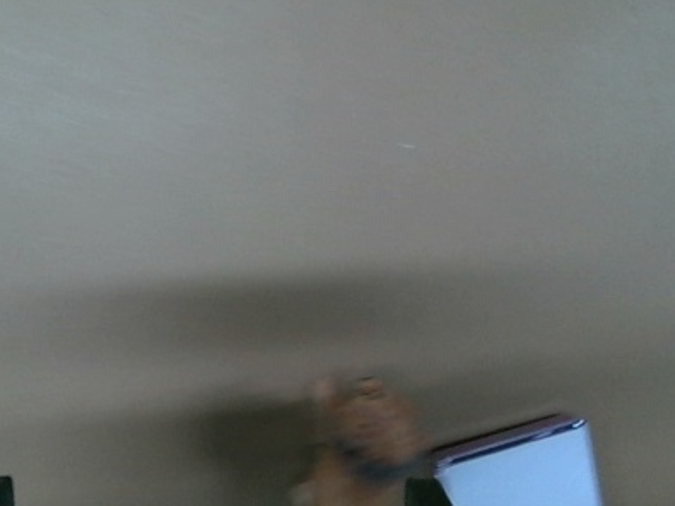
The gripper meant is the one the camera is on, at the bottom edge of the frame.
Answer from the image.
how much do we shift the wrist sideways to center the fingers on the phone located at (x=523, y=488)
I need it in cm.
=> 13.8 cm to the right
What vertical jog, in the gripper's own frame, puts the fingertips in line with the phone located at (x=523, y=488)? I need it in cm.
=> 6.6 cm down
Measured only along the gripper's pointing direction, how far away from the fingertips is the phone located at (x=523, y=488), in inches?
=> 5.6 in
